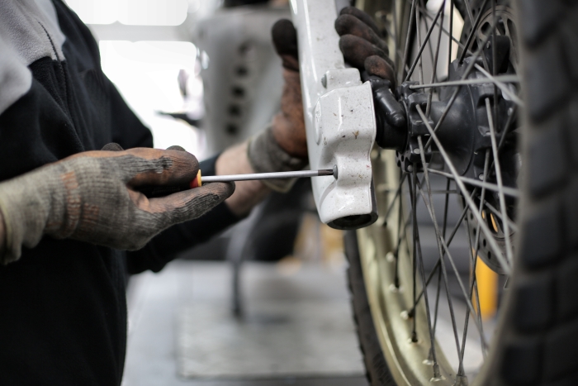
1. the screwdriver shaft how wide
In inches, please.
0.2 inches
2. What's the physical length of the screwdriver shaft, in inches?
4.8 inches
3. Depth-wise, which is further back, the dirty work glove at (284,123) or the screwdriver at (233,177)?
the dirty work glove
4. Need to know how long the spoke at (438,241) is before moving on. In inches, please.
8.2 inches
